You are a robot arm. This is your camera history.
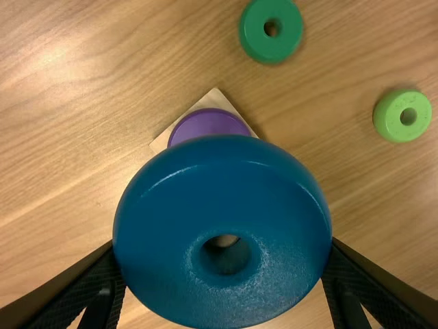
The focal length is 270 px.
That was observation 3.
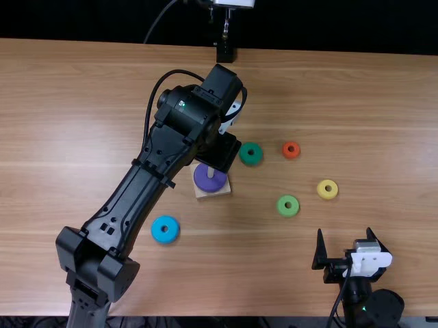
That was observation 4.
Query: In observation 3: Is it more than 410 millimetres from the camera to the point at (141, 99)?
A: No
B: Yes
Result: A
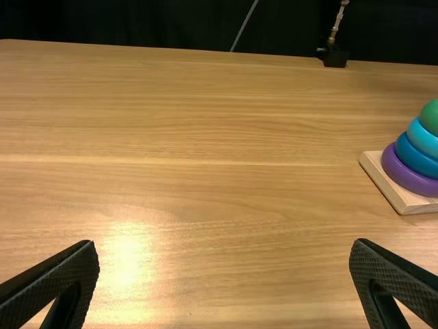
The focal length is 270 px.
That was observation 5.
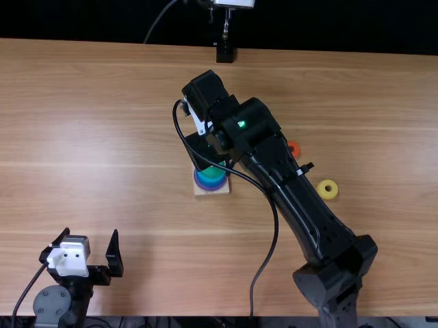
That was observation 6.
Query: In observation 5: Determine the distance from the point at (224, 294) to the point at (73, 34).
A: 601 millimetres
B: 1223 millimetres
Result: A
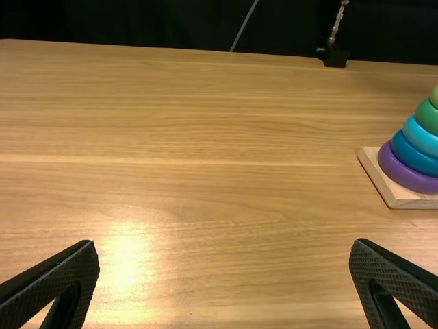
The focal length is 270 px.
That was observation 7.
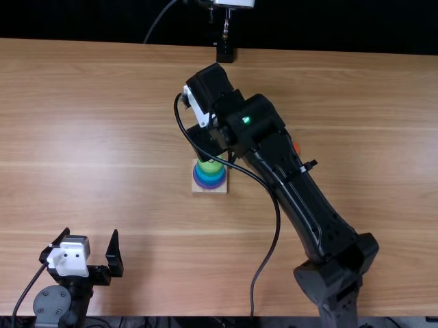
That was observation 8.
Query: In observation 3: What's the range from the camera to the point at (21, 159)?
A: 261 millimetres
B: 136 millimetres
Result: A
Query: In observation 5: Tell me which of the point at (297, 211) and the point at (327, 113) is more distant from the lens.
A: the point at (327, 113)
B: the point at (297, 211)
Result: A
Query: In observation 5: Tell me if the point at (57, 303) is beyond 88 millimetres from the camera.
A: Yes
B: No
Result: B
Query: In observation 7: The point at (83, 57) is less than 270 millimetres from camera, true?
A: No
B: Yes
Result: A
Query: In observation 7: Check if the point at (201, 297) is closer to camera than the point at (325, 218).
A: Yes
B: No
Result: A
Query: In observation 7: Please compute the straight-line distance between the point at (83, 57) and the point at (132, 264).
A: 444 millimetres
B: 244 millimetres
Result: A
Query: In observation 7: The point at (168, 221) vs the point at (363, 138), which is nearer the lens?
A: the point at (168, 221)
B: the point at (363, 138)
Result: A
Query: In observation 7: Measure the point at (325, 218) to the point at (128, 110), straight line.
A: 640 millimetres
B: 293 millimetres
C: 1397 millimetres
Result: B
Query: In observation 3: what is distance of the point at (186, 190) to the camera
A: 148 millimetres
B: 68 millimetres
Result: B
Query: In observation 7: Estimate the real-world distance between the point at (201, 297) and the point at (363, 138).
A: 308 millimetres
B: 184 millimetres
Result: A
